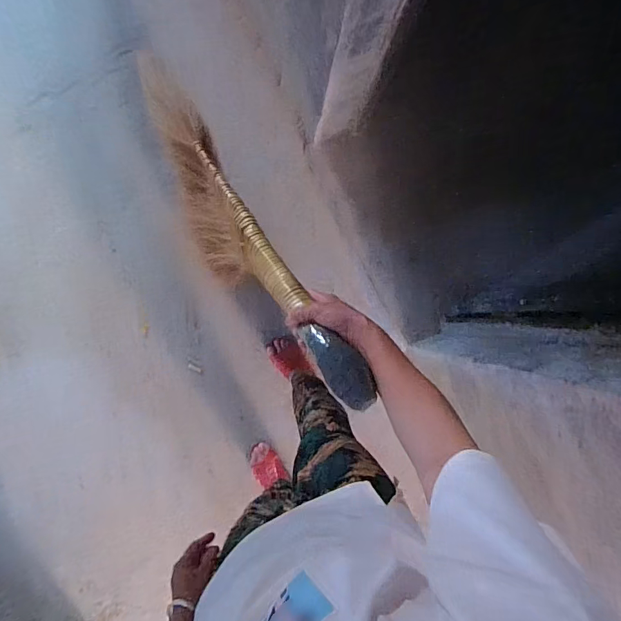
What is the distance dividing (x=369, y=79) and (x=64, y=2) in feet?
3.219

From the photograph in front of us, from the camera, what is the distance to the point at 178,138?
35.10 inches

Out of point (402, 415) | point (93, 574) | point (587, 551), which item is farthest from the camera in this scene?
point (93, 574)

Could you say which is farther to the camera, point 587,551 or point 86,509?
point 86,509

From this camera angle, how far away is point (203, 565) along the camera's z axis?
23.79 inches

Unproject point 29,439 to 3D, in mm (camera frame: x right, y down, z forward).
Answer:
(-856, 391, 1262)

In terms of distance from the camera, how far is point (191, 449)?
48.58 inches

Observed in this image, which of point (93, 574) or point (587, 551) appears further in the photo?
point (93, 574)

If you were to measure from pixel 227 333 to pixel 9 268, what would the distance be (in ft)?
2.178

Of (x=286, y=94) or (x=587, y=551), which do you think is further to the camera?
(x=286, y=94)

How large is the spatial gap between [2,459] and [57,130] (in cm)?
99.4

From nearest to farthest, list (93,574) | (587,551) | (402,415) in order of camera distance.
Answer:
(402,415) → (587,551) → (93,574)

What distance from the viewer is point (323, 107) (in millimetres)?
1004

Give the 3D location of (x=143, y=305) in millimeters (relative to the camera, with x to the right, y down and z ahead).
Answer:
(-484, -16, 1205)

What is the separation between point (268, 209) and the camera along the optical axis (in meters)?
1.274

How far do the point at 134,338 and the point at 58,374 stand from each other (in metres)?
0.313

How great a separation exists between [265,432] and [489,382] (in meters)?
0.678

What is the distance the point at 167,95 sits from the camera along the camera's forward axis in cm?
89.4

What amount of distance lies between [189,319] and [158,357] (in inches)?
5.72

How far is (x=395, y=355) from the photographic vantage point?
50.8 cm

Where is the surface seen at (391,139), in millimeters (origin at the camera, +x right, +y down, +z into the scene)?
(210, -445, 1079)

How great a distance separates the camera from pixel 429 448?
444 mm

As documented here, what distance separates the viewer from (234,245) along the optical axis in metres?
0.817
